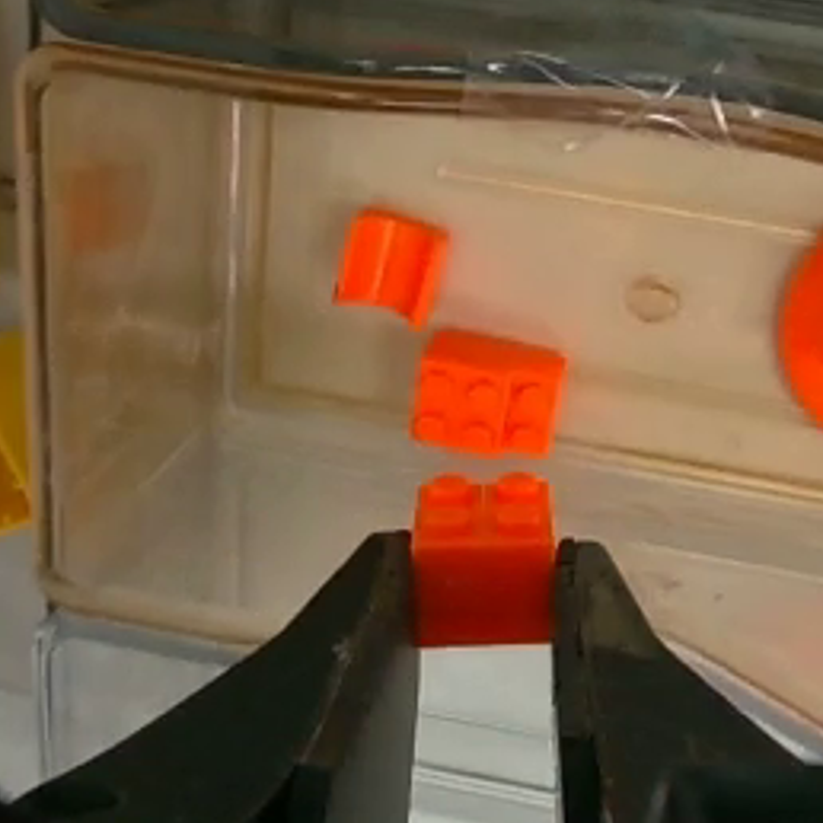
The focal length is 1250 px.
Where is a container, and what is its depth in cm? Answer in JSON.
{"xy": [684, 553], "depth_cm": 23.3}
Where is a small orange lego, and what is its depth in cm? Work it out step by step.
Position in the image: (483, 521)
Endpoints: (416, 562), (553, 557)
Size in the image = √((553 − 416)² + (562 − 557)²) = 137 px
Physical size ≈ 1.5 cm
Depth = focal length × physical size / size in the image = 1250 × 1.5 / 137 = 13.7 cm
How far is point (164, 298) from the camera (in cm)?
19.9
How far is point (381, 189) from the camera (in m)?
0.214
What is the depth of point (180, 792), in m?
0.074
